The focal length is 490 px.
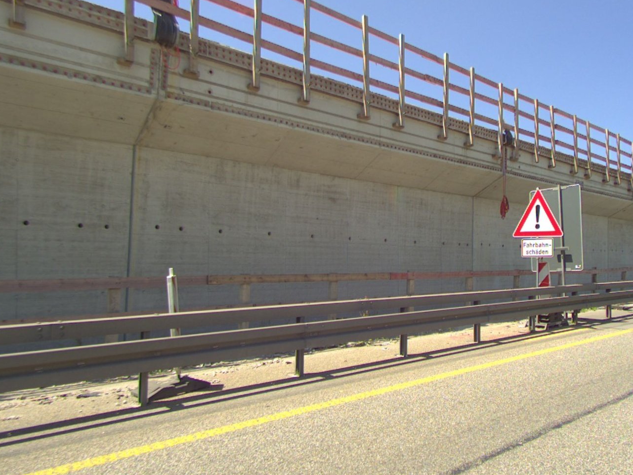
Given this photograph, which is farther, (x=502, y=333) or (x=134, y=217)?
(x=502, y=333)

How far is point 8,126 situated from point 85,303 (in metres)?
2.79

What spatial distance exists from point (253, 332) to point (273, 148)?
12.1 feet

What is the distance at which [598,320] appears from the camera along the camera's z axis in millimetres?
11551

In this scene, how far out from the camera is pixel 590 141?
1717cm

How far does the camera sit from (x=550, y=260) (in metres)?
11.8

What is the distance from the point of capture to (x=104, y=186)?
843 centimetres

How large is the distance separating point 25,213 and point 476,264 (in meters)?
11.6

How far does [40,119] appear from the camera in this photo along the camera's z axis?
7.73 metres

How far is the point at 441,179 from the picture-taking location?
1316 centimetres

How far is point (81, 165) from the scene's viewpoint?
824 cm

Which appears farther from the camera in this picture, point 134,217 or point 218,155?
point 218,155

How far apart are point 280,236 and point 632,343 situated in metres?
6.88

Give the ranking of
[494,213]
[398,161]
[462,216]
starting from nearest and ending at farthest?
[398,161] → [462,216] → [494,213]

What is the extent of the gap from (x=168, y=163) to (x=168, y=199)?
24.7 inches

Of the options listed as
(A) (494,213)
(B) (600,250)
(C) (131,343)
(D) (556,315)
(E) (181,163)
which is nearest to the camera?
(C) (131,343)

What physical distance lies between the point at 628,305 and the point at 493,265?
13.4ft

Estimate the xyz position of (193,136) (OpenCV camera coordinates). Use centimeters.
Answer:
(-220, -173, 902)

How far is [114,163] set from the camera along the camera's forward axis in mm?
8537

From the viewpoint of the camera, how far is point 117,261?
27.9 feet

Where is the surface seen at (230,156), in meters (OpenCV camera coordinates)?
(-1.68, -1.52, 9.81)

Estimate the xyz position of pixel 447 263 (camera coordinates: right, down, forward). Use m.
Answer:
(3.76, 0.71, 13.81)

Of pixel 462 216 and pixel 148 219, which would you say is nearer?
pixel 148 219
